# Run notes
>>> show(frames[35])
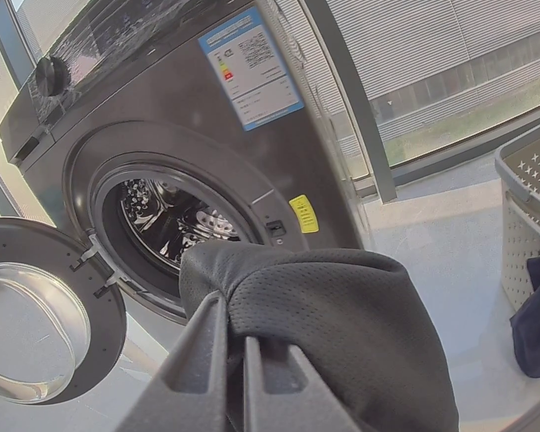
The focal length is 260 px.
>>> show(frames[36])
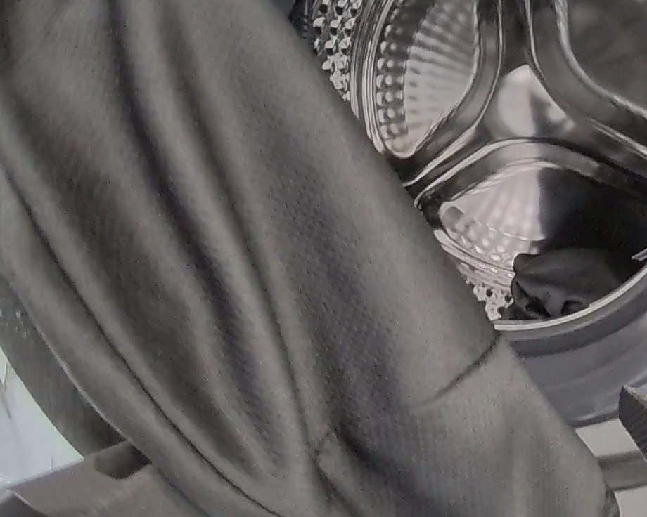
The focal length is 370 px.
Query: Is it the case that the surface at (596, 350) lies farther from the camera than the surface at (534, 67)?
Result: No
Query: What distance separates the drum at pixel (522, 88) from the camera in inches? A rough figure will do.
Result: 13 inches
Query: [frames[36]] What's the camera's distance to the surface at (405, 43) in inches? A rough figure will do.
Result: 17 inches
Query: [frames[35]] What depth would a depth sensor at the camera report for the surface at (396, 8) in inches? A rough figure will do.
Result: 28 inches
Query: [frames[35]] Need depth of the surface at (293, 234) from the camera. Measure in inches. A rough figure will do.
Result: 14 inches
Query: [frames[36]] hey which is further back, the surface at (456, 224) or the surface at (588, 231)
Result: The surface at (456, 224)
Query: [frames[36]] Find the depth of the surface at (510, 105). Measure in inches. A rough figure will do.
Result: 14 inches
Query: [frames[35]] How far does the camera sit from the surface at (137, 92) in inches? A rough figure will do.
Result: 10 inches
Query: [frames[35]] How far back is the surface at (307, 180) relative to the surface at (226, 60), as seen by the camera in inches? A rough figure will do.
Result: 3 inches
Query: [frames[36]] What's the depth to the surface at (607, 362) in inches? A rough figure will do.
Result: 5 inches
